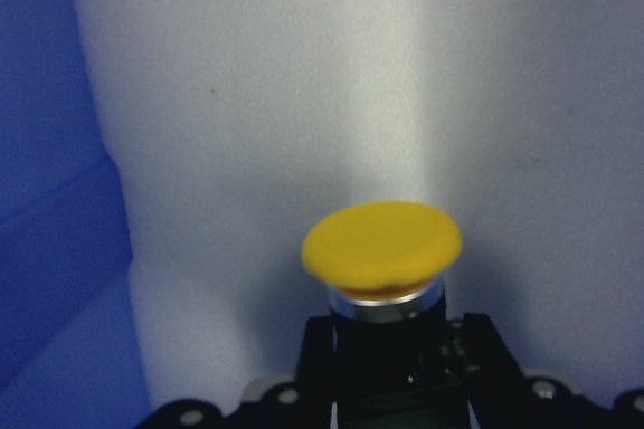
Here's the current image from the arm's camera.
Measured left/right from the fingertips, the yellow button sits 5 mm left.
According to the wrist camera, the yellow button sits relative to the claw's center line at 40 mm up.
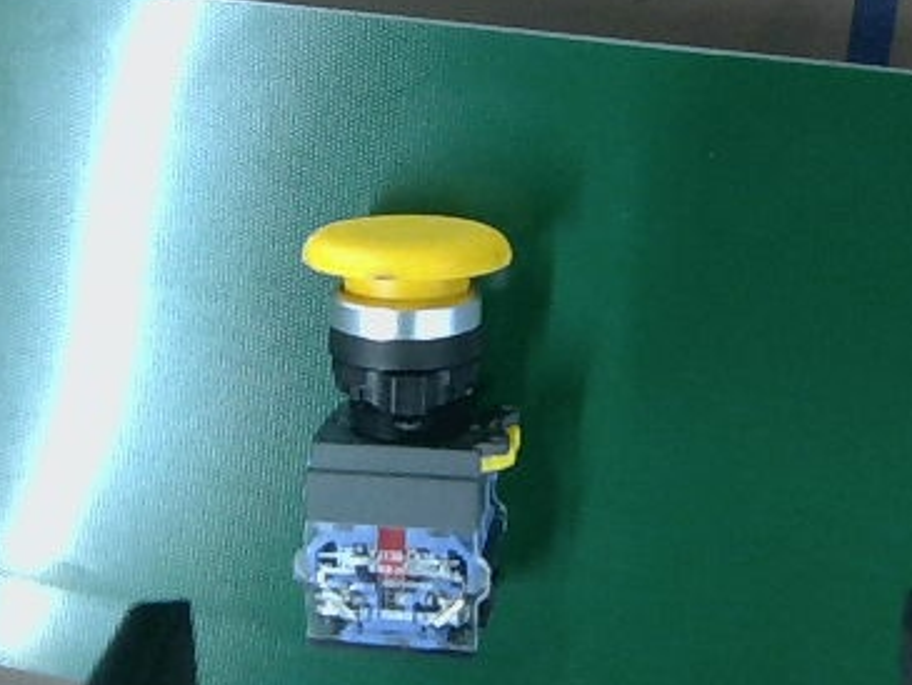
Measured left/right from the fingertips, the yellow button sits 21 mm left.
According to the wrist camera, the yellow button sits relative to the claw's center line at 44 mm up.
